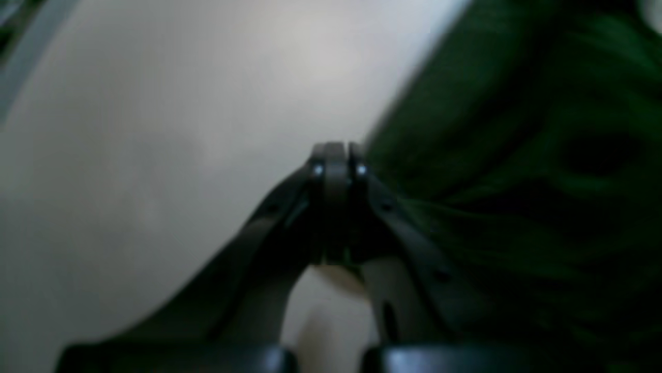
what is distance of the surface at (460, 73) to the camera
Answer:
The surface at (460, 73) is at a depth of 6.6 in.
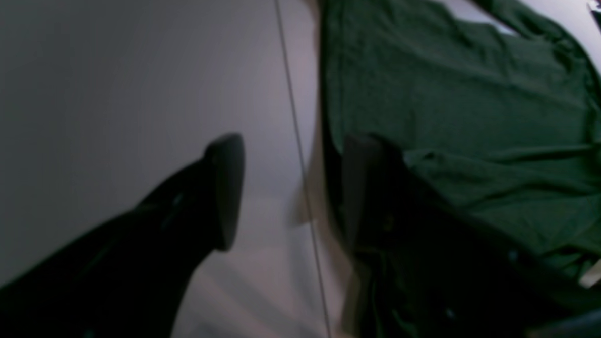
what is distance of the surface at (219, 115) to the camera
Answer:
The surface at (219, 115) is at a depth of 8.2 in.
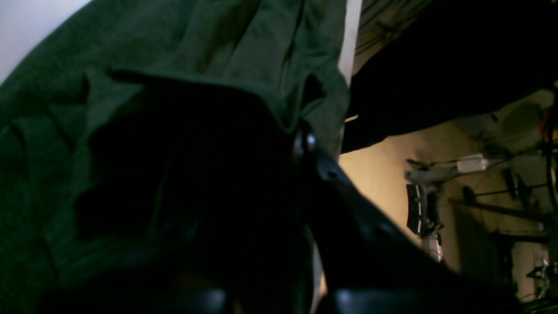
what is distance of the surface at (17, 182) to the camera
Answer:
The surface at (17, 182) is at a depth of 3.6 in.
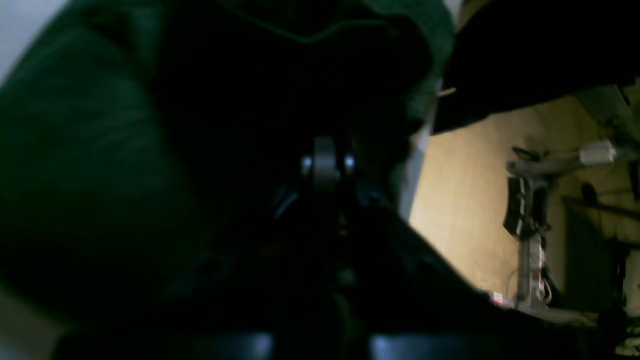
what is distance of the surface at (585, 252) to the camera
Answer:
The surface at (585, 252) is at a depth of 83.7 in.
